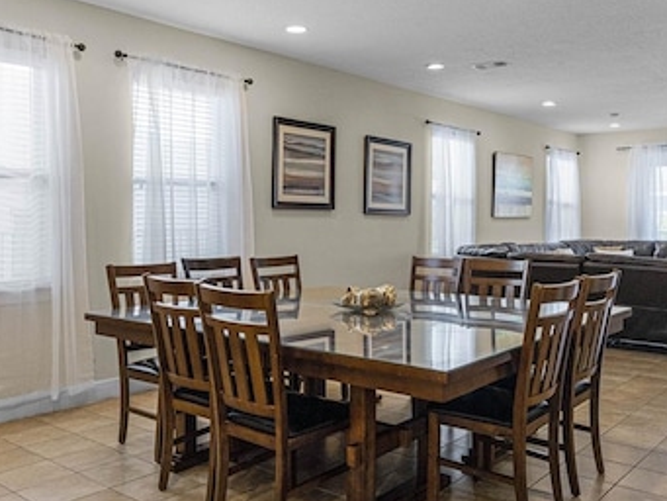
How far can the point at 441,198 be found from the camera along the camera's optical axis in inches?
289

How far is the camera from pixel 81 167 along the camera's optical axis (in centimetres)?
423

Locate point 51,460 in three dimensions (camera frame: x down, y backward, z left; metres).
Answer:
(1.02, -3.39, 1.37)

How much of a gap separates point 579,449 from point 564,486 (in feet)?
1.74

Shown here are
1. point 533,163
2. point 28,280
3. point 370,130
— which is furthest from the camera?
point 533,163

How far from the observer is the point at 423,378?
210cm

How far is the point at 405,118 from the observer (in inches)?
269

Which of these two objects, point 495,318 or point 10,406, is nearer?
point 495,318

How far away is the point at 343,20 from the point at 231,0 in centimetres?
78

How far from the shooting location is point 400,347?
7.95 ft

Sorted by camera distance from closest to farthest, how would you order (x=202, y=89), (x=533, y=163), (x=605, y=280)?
1. (x=605, y=280)
2. (x=202, y=89)
3. (x=533, y=163)

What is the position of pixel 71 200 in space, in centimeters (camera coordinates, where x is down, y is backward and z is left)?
(-31, -418, 160)

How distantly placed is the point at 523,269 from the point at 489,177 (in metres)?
4.71

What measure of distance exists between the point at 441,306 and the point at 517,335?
31.2 inches

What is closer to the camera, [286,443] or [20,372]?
[286,443]

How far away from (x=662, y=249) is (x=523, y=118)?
8.72 feet

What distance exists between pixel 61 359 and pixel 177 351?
1.80 meters

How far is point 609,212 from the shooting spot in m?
10.2

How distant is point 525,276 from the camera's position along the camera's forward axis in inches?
146

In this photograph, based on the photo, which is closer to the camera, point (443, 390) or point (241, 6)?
point (443, 390)

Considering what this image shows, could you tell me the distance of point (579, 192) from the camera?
10.4 meters

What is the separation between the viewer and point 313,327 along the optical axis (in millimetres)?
2852

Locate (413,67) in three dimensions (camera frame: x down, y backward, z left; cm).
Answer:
(-164, -587, -72)
